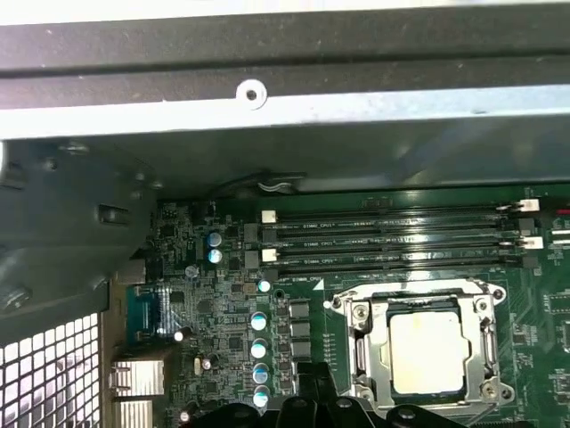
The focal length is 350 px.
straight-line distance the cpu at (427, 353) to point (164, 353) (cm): 13.9
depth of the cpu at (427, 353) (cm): 19.1
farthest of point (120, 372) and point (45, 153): point (120, 372)
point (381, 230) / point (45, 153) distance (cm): 16.4
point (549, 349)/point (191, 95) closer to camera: point (191, 95)
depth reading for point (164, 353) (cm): 17.7
